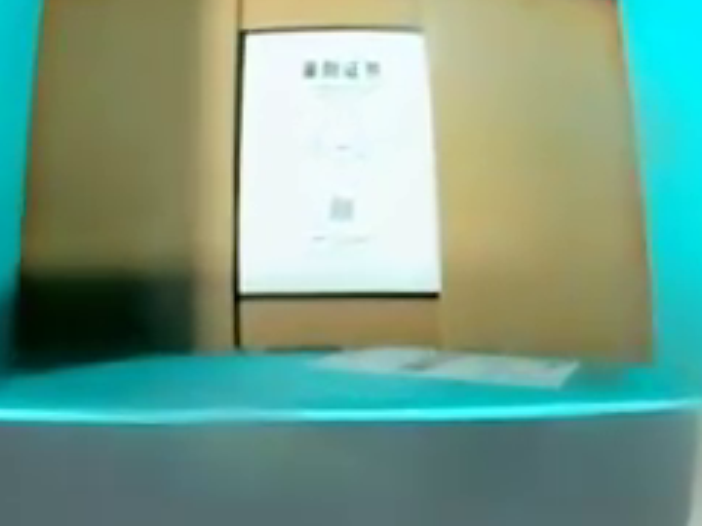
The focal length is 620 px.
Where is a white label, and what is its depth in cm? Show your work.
Location: (337, 182)
Edges: (241, 162), (434, 162)
Size in pixels = 434 − 241 = 193 px
Actual size ≈ 11.3 cm
Depth = focal length × actual size ÷ size in pixels = 620 × 11.3 ÷ 193 = 36.3 cm
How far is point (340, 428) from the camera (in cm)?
35.0
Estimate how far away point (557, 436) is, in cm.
35.1
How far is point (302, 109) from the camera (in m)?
0.347
